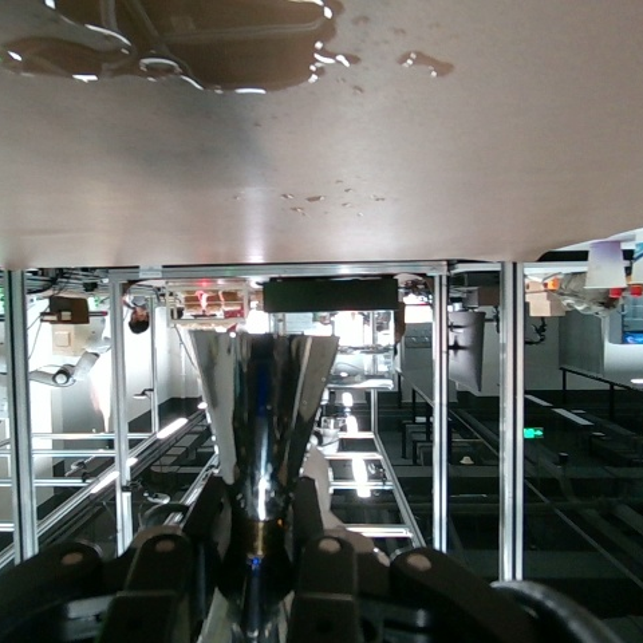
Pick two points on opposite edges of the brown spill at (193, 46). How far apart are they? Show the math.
Real size ≈ 12.2 cm
Endpoints: (3, 46), (324, 46)
Size in pixels = 324 - 3 = 321 px
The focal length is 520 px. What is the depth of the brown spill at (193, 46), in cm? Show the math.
Distance from the camera = focal length · real size / size in pixels = 520 · 12.2 / 321 = 19.8 cm
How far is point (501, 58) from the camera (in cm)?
21.3
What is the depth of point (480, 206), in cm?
55.4
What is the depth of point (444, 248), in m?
0.979
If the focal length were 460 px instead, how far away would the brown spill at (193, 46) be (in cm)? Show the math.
Distance from the camera = focal length · real size / size in pixels = 460 · 12.2 / 321 = 17.5 cm
